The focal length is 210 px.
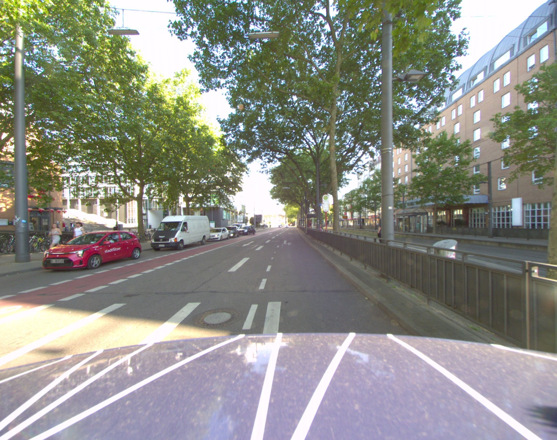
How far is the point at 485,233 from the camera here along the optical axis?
59.8ft

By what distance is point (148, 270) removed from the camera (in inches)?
336

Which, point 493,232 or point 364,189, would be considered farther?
point 364,189

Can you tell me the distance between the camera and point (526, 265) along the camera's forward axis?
822 centimetres

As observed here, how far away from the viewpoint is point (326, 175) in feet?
74.8

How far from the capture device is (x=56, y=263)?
774cm

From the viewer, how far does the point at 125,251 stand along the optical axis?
32.9ft

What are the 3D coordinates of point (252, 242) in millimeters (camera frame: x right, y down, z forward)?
(-2526, 2194, 20801)

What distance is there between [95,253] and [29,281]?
6.11 feet

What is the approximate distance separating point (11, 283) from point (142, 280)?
4.38 metres

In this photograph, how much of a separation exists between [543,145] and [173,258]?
78.5ft

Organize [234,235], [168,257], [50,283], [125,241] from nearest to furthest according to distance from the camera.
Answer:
[50,283] → [125,241] → [168,257] → [234,235]

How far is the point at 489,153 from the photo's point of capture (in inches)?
1231

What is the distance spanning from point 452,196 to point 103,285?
99.2ft

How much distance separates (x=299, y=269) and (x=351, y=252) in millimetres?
1918

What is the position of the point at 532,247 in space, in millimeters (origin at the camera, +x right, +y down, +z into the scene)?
(13967, 1537, 11672)

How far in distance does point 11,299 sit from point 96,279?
1931 mm

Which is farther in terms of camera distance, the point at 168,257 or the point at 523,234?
the point at 523,234

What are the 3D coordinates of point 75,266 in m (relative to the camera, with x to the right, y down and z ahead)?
(-7.39, 1.70, 7.79)

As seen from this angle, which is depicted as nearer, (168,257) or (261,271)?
(261,271)

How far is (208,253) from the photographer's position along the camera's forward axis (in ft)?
43.8

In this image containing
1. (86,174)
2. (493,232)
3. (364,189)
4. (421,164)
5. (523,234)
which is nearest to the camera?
(523,234)

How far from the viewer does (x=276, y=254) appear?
11955mm
